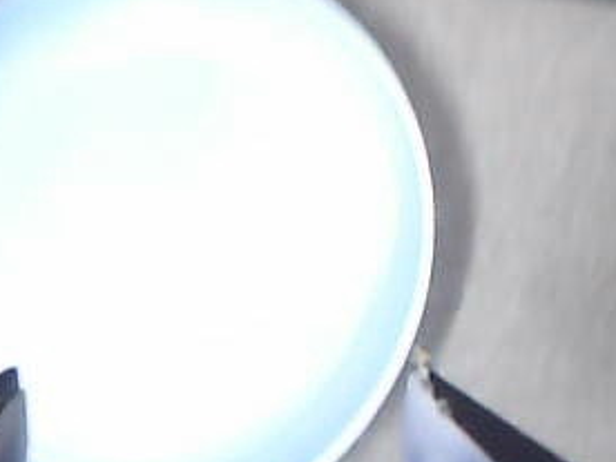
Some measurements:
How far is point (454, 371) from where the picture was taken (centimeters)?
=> 31.1 centimeters.
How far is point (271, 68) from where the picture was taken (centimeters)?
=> 34.3 centimeters.
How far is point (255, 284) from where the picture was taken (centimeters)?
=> 32.6 centimeters.
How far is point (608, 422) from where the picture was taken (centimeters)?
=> 30.1 centimeters.
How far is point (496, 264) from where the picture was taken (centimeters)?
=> 31.7 centimeters.
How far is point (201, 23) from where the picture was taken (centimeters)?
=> 35.1 centimeters.
